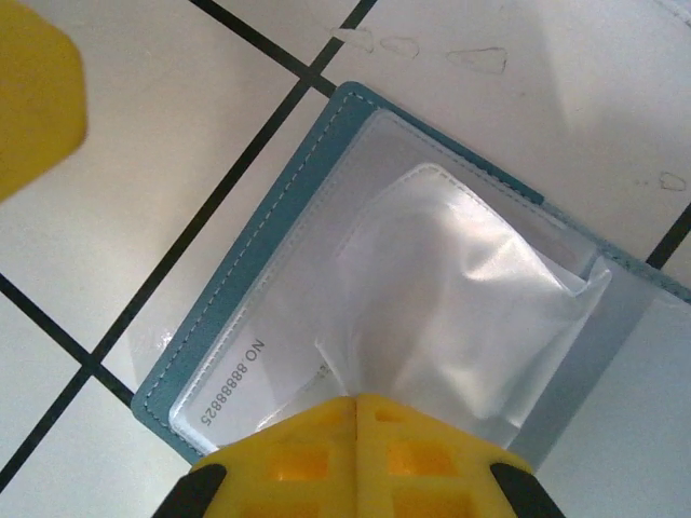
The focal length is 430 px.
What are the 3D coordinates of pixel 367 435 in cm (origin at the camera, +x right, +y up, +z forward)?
(0.4, -2.9, 7.2)

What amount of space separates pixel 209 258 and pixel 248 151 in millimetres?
31

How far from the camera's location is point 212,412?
112 mm

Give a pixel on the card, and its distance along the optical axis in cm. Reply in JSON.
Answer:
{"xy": [229, 382], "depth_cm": 11.1}

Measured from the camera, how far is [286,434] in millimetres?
73

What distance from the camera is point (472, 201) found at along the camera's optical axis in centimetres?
10.2

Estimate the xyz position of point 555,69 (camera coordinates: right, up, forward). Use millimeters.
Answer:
(54, 50, 109)

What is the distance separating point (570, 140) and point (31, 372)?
0.159 m

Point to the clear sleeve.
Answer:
[454, 290]

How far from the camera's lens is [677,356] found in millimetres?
96

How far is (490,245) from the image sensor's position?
0.326 ft

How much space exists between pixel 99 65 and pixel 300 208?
2.98 inches

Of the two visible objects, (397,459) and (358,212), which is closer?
(397,459)

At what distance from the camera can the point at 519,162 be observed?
0.108 metres

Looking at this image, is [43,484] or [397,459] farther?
[43,484]

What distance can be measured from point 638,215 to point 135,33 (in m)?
0.146

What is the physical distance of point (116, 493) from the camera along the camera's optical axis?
114mm

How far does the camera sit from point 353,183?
0.365 ft
